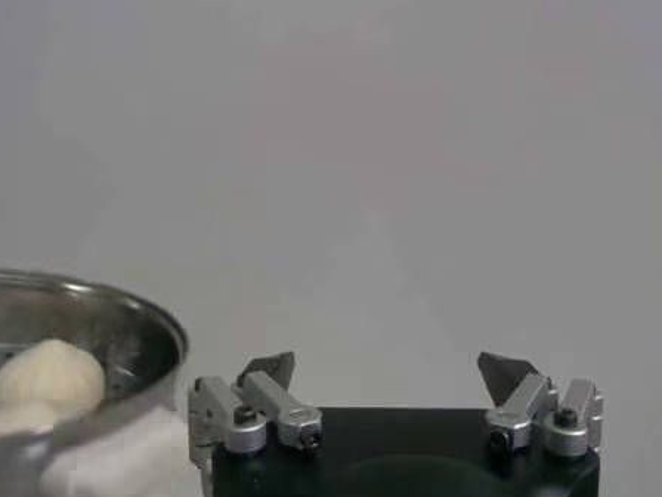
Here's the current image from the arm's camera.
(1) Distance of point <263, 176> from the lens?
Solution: That's 60.7 cm.
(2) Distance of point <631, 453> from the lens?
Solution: That's 43.5 cm.
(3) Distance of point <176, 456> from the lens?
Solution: That's 30.3 cm.
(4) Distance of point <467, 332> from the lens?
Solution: That's 49.6 cm.
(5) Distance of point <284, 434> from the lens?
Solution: That's 14.8 cm.
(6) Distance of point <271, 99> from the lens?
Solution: That's 60.1 cm.
